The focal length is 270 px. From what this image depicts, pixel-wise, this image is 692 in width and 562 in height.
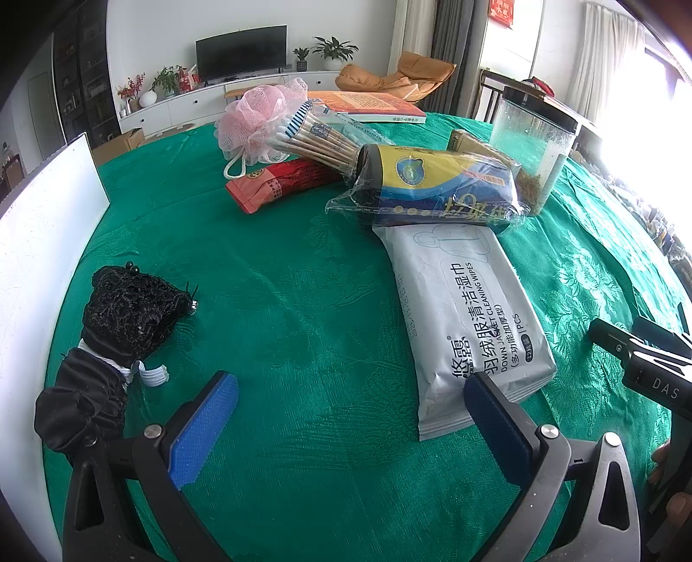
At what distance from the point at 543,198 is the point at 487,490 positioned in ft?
0.882

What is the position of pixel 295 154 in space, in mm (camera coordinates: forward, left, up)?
(185, 42, 114)

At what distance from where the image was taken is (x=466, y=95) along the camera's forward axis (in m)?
1.887

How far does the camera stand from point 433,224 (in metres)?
0.165

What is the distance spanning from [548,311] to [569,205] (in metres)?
0.251

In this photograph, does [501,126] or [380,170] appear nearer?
[380,170]

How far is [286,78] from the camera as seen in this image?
202.4cm

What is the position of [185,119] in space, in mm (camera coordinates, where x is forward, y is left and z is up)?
(2018, 1776, 1960)

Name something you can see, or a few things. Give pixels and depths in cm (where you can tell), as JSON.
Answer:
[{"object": "white board", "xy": [39, 225]}, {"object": "pink mesh puff", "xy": [255, 117]}, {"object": "cotton swab bag", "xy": [316, 134], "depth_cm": 17.9}, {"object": "blue-yellow bag roll", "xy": [437, 190], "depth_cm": 14.8}, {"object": "black lace pouch", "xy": [130, 316]}, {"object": "book", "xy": [368, 104], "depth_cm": 35.8}]

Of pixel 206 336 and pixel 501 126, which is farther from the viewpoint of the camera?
pixel 501 126

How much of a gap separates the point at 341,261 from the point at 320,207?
60 millimetres

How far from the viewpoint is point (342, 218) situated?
0.189 meters

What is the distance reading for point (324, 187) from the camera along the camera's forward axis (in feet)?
0.706

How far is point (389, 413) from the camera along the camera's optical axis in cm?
11.1

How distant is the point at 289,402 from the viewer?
0.363 ft

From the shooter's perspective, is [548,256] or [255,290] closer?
[255,290]

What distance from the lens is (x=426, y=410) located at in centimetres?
10.4

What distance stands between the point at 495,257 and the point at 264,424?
16.0cm
